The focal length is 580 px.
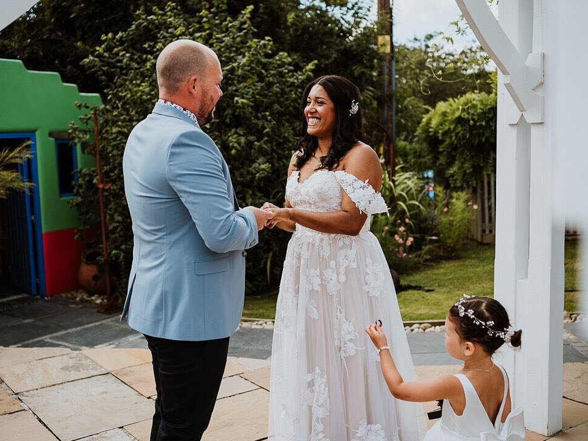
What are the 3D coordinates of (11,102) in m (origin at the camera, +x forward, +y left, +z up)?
(6.42, 3.11, 1.30)

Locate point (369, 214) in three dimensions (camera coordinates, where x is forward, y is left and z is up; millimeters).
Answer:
(2661, -341, 26)

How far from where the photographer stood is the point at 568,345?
4.35 metres

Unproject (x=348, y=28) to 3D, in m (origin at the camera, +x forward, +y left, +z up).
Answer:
(9.78, -0.92, 3.21)

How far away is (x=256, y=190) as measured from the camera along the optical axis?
259 inches

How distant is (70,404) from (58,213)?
405 cm

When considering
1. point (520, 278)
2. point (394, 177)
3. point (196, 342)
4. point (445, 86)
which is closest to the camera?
point (196, 342)

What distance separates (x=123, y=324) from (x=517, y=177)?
13.1 ft

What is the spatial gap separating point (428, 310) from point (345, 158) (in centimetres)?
361

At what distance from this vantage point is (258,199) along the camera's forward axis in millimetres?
6516

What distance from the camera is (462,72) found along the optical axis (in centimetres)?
678

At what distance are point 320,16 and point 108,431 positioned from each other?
8043 mm

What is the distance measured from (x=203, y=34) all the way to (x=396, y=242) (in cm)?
354

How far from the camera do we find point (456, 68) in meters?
8.25

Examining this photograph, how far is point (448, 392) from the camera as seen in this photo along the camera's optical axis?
205 cm

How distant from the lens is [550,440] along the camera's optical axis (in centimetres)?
282

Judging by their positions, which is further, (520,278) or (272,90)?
(272,90)

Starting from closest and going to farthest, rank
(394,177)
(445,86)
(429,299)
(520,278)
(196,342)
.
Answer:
(196,342)
(520,278)
(429,299)
(394,177)
(445,86)

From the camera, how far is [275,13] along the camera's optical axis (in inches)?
370

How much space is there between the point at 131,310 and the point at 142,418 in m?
1.41

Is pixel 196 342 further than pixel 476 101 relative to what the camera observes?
No

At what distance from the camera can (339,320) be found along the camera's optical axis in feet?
8.74

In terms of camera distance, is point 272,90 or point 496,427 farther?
point 272,90
